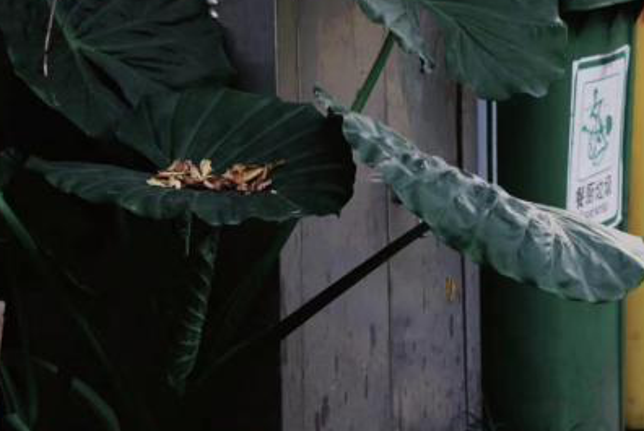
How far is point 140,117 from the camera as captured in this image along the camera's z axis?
339cm

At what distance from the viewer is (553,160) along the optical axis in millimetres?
4335

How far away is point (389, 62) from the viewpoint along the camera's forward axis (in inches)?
155

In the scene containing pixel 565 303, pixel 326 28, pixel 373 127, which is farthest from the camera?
pixel 565 303

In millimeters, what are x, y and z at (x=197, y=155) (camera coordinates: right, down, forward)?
(-230, -112, 3318)

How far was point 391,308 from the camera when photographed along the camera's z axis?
4.05 metres

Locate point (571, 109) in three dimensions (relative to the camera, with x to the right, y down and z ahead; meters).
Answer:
(0.61, -0.26, 4.33)

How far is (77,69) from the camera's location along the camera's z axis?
11.5ft

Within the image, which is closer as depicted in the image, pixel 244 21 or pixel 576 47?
pixel 244 21

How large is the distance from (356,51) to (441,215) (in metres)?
0.92

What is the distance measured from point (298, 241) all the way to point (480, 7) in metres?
0.60

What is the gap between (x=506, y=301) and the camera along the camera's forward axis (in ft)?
14.7

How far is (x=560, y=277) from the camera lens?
2995 millimetres

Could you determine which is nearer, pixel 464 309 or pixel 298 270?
pixel 298 270

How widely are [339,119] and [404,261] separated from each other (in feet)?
2.71

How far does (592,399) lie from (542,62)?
1305mm

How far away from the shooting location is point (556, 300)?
4450mm

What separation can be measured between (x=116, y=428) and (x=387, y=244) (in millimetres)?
723

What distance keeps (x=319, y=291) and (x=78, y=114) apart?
66cm

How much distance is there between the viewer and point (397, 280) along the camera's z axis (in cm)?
406

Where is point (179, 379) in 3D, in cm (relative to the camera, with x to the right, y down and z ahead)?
(-27, 31, 337)

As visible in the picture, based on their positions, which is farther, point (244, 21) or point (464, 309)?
point (464, 309)

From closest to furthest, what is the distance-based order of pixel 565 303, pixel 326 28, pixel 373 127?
pixel 373 127 → pixel 326 28 → pixel 565 303
